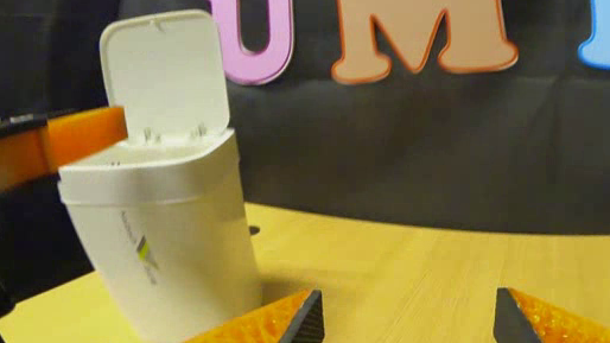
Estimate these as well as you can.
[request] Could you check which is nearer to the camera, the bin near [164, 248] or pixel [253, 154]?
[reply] The bin near [164, 248].
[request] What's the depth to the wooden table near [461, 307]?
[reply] 0.452 meters.
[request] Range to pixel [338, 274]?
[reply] 0.595 meters.
